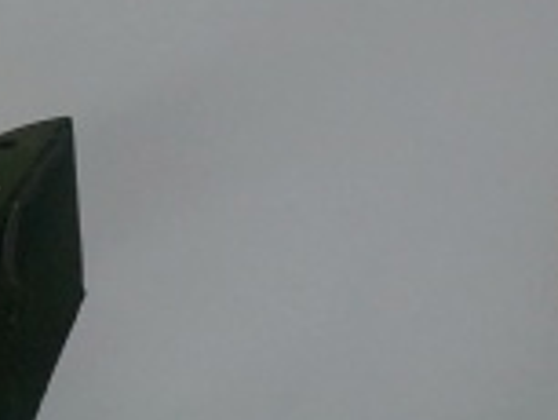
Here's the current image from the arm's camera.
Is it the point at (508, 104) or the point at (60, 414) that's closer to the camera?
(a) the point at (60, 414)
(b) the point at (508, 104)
a
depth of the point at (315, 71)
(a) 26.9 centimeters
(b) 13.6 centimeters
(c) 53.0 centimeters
a
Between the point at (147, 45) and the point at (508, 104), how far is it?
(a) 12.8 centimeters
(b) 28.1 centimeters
a
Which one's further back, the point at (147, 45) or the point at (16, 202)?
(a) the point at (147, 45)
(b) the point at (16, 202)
a
